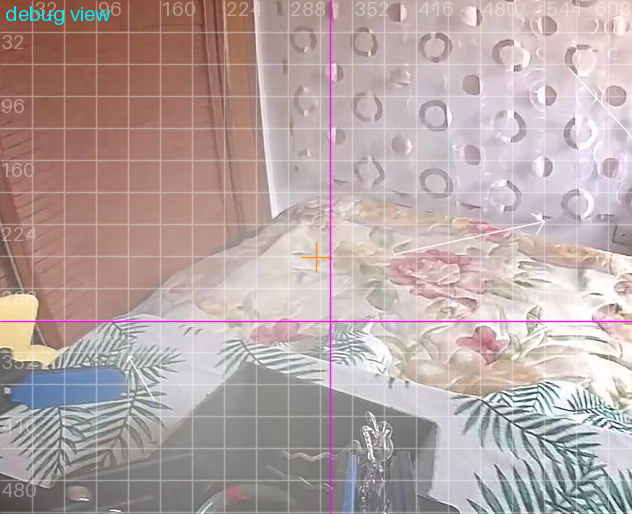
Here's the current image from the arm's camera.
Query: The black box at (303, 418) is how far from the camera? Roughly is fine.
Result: 251 mm
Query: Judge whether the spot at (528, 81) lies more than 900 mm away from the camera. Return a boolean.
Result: true
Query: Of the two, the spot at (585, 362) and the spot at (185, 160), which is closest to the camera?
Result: the spot at (585, 362)
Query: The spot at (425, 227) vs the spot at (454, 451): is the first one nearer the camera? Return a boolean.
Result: false
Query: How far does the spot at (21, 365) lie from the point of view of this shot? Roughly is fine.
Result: 176 mm
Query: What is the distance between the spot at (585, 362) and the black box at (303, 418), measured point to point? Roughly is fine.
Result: 690 mm
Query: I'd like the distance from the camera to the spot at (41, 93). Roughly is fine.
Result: 779 mm
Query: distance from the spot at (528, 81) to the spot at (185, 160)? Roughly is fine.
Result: 1385 mm
